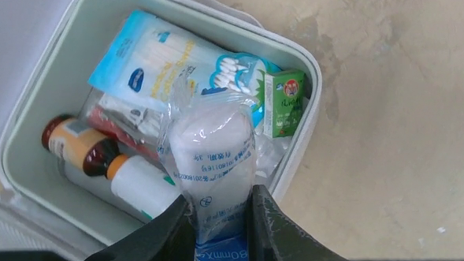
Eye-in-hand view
Input: Given the small green cardboard box seen at x=284, y=83 and the brown bottle seen at x=73, y=141, return the one farther from the camera.
Output: the brown bottle
Input: Tell me how far into the scene the medicine kit seen at x=57, y=216 sits, measured from the camera.
Output: 301 mm
Input: Tell me the width of the brown bottle seen at x=73, y=141 in the real world.
Output: 40 mm
Input: Compute the real length of the brown bottle seen at x=73, y=141.
Output: 78 mm
